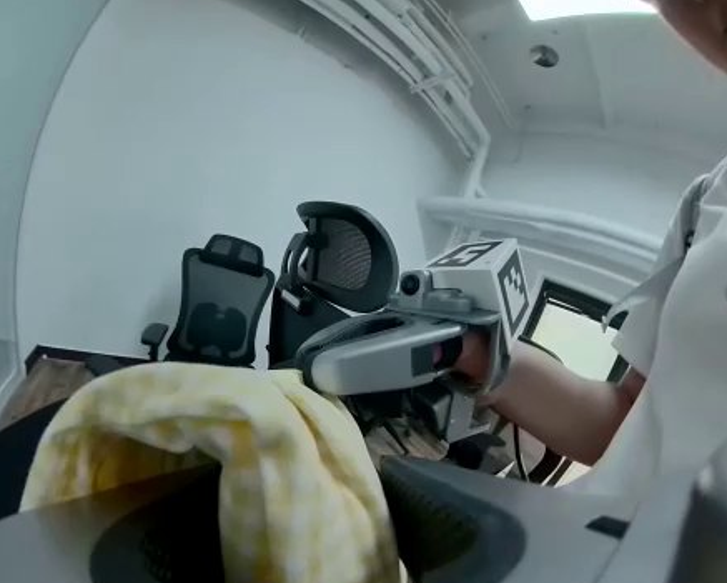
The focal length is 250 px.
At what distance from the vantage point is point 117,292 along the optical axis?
3.518ft

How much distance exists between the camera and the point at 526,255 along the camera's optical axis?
2.19m

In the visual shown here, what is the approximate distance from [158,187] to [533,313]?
301.9cm

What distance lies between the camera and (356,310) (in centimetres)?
43.0

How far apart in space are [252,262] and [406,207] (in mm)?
1672

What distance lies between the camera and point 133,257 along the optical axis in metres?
1.11

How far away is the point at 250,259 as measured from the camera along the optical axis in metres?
1.28

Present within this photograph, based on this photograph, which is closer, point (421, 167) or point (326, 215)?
point (326, 215)

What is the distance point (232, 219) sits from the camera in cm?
146.6

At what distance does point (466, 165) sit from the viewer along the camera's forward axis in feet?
9.59

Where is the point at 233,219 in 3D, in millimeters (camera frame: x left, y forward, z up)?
(805, 1474, 493)

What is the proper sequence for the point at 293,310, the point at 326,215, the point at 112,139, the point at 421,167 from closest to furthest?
1. the point at 326,215
2. the point at 293,310
3. the point at 112,139
4. the point at 421,167

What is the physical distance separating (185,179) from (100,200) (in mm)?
499

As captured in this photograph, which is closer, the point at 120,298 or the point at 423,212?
the point at 120,298

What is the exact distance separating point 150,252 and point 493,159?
306.1 centimetres

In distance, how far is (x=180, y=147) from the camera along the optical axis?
115.2 cm

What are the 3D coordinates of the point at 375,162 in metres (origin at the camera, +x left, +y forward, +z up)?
(-0.123, 2.091, 1.083)

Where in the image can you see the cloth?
(288,530)
